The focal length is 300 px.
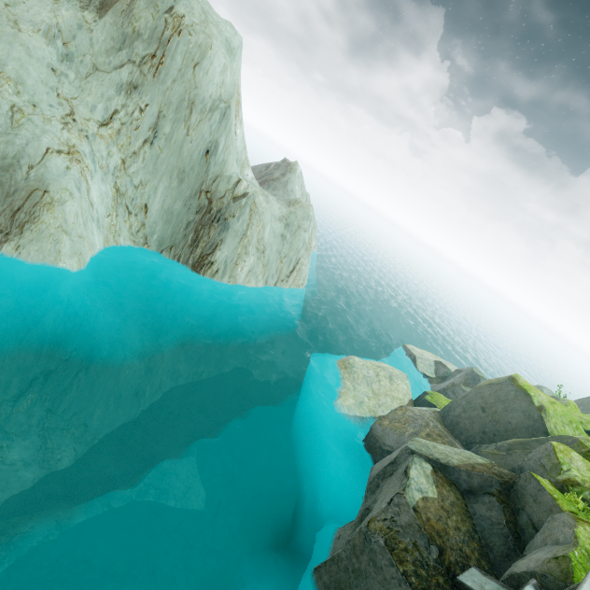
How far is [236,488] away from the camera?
46.0 feet

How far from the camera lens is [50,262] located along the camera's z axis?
44.9ft

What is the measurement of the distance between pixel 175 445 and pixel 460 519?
16550 mm

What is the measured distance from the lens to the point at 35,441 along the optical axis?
14.9m

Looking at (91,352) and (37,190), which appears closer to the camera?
(37,190)

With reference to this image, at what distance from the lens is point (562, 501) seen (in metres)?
8.08

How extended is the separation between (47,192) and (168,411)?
14347 mm

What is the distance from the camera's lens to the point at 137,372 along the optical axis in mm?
17496

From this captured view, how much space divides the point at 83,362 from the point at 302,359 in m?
22.1

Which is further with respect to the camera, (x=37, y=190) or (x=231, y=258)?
(x=231, y=258)

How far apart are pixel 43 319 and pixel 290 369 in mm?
21686

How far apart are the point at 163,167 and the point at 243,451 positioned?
55.4ft

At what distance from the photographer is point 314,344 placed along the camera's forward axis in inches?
1633

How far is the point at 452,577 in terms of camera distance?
7.57 metres

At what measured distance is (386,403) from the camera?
1916cm

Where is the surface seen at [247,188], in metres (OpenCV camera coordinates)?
(-3.22, -7.28, 20.32)

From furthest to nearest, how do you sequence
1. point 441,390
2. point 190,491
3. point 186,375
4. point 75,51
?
point 441,390
point 186,375
point 75,51
point 190,491

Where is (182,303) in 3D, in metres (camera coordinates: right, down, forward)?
(-7.53, 0.59, 19.94)

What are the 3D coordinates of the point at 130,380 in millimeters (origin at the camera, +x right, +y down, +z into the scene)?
(-9604, 4971, 17354)

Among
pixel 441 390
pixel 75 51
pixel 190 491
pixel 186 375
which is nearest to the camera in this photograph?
pixel 190 491

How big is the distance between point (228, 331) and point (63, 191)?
13.1 metres

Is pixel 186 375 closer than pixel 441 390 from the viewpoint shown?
Yes

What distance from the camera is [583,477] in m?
9.04
